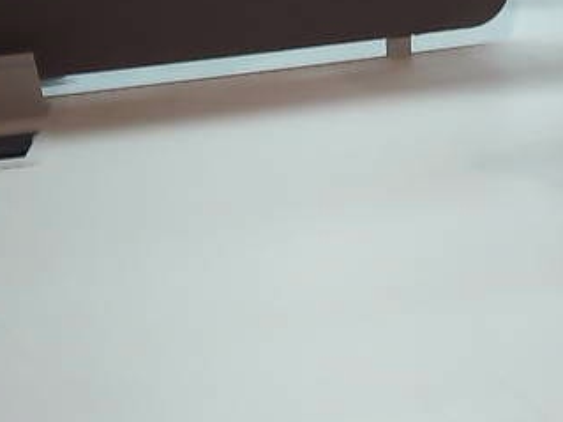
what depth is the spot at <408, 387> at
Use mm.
Approximately 349 millimeters.
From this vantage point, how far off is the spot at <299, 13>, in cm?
71.4 centimeters.
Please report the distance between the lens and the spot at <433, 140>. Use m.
Maybe 0.578 meters.
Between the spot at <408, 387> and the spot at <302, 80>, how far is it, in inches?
About 16.6 inches apart.
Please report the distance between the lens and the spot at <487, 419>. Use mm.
It's about 325 millimeters away.
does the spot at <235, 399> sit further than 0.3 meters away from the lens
yes
